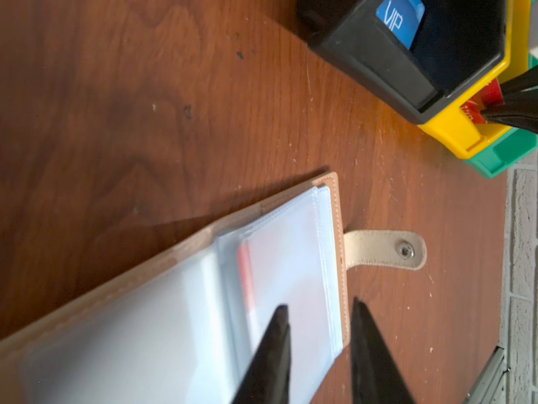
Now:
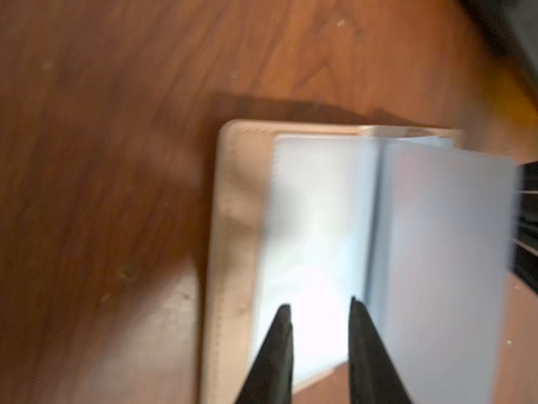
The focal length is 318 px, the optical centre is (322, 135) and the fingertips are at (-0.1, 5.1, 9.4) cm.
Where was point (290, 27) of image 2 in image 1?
[66, 133]
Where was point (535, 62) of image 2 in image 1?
[398, 97]
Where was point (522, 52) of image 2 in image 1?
[384, 90]
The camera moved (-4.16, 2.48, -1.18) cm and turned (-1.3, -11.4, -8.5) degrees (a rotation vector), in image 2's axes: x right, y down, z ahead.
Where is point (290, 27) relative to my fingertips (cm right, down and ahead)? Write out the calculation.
In image 1: (66, 133)
Lens distortion: small
Without the rotation = (66, 133) rotated by (1.3, 11.4, 8.5) degrees = (160, 98)
Disparity in x = 160 - 290 = -130 px
Pixels from centre = 160 - 322 = -162 px
Depth = (focal length * move right - pixels from centre * move ahead) / disparity = (318 * (-4.16) - (-162) * (-1.18)) / (-130) = (-1322.88 - 191.16) / (-130) = -1514.04 / (-130) = 11.6 cm
Right of the camera ≈ -1.2 cm
Down from the camera ≈ -3.7 cm
Offset = (right, down, depth) - fingertips = (-1.2, -3.7, 11.6) - (-0.1, 5.1, 9.4) = (-1.1, -8.8, 2.2) cm
Between the fingers? no
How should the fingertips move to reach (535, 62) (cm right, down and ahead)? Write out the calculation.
In image 1: (398, 97)
Lens distortion: small
Without the rotation = (398, 97) rotated by (1.3, 11.4, 8.5) degrees = (475, 104)
Disparity in x = 475 - 535 = -60 px
Pixels from centre = 475 - 322 = 153 px
Depth = (focal length * move right - pixels from centre * move ahead) / disparity = (318 * (-4.16) - 153 * (-1.18)) / (-60) = (-1322.88 - (-180.54)) / (-60) = -1142.34 / (-60) = 19.0 cm
Right of the camera ≈ 12.8 cm
Down from the camera ≈ -4.1 cm
Offset = (right, down, depth) - fingertips = (12.8, -4.1, 19.0) - (-0.1, 5.1, 9.4) = (12.9, -9.2, 9.6) cm
Between the fingers? no
